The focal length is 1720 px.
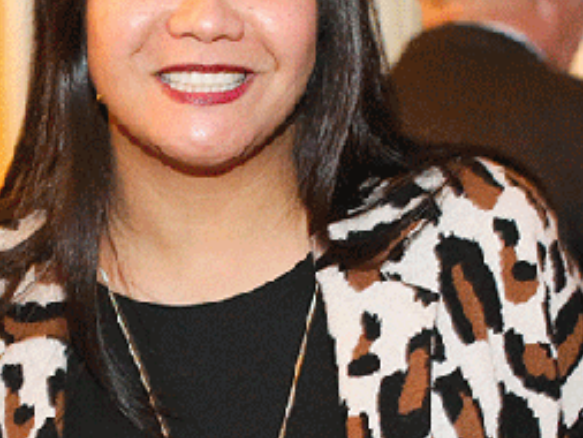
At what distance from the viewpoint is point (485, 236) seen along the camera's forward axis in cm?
208

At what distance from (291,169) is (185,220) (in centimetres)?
16

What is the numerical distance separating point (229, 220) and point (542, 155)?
157cm

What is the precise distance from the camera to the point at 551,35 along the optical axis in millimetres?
4248

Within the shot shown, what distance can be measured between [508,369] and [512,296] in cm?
9

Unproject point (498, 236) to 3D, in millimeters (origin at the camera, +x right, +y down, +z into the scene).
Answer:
(250, 21, 2081)

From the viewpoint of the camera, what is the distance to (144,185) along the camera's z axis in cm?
218

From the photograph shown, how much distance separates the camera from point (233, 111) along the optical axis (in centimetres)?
202

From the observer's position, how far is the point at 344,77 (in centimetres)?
217

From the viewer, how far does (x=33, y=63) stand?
2235 mm

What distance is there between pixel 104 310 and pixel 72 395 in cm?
12

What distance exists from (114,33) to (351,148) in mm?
363

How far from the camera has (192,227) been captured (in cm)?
216

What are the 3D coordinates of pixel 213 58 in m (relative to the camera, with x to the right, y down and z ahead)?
(-0.09, -0.19, 1.99)

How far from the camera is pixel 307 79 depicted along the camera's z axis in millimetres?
2119

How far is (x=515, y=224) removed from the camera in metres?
2.09

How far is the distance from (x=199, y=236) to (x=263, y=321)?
14 centimetres

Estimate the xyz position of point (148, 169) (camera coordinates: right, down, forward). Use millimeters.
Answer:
(-182, -63, 2178)
